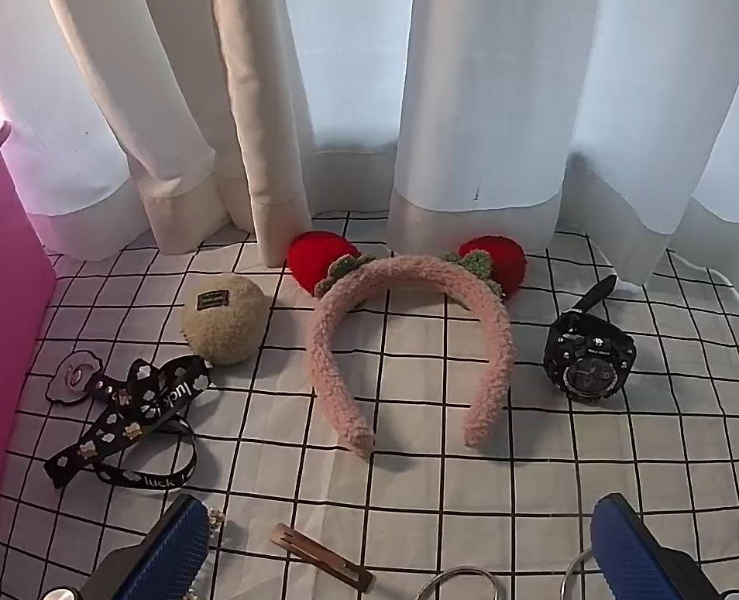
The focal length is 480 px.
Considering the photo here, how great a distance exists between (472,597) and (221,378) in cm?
23.7

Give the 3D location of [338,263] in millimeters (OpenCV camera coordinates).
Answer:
(-23, -28, 358)

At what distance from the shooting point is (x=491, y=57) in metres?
0.255

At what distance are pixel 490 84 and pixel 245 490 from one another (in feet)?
0.997

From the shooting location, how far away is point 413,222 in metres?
0.374

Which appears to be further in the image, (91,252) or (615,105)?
(91,252)

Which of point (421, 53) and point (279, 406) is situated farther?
point (279, 406)

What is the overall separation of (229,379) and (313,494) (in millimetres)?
112

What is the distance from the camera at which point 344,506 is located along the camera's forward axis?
0.280 metres

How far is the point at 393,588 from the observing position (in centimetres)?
24.5

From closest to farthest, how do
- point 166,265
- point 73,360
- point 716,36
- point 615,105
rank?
1. point 716,36
2. point 615,105
3. point 73,360
4. point 166,265

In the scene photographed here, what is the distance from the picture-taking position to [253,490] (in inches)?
11.38

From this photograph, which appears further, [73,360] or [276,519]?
[73,360]

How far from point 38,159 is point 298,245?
270 millimetres

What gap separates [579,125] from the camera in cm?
37.5

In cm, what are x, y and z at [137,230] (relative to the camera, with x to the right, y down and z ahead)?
(-24.6, -8.2, 46.5)

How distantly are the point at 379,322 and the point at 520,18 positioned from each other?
9.65 inches

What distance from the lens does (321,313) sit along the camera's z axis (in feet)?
1.138

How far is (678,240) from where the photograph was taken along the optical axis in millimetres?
409

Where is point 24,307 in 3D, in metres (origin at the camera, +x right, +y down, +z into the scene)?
(-0.326, -0.008, 0.366)

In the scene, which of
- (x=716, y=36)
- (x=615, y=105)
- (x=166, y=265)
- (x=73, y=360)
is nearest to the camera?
(x=716, y=36)

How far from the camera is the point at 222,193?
1.411ft

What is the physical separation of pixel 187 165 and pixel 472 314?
0.901 ft
